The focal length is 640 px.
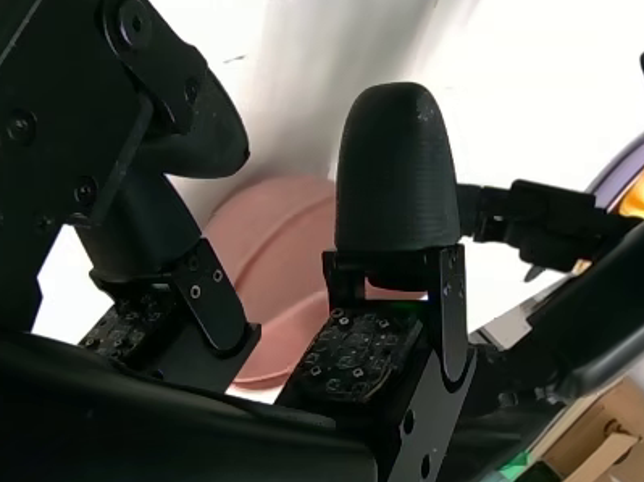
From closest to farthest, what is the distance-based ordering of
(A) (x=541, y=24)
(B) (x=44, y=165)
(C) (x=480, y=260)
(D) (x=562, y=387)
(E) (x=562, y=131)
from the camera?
(B) (x=44, y=165) < (D) (x=562, y=387) < (A) (x=541, y=24) < (E) (x=562, y=131) < (C) (x=480, y=260)

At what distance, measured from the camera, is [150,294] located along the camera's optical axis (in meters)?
0.123

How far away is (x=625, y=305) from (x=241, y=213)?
0.178 metres

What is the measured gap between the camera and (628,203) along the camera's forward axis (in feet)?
2.272

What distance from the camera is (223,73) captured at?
279 mm

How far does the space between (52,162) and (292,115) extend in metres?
0.253

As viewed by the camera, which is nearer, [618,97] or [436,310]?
[436,310]

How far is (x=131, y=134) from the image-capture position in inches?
3.38

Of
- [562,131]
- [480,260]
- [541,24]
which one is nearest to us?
[541,24]

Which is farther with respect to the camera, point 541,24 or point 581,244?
point 541,24

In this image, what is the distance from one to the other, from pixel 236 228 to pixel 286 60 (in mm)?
79

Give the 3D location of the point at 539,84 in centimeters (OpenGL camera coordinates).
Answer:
(16.2, 11.6, -46.8)

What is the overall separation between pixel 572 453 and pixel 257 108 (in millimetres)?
2094

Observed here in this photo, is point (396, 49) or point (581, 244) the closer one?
point (581, 244)

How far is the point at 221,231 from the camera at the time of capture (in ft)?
1.012

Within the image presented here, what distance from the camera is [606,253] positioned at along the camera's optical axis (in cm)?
27.6

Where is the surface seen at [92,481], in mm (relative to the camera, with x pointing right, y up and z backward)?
(-21, -22, -58)

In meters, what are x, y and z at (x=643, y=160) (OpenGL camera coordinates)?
(0.346, 0.088, -0.661)

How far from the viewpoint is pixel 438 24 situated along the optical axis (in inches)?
13.68

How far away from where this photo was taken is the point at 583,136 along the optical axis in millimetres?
593

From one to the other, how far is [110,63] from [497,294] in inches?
28.67

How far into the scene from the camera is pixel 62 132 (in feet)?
0.249
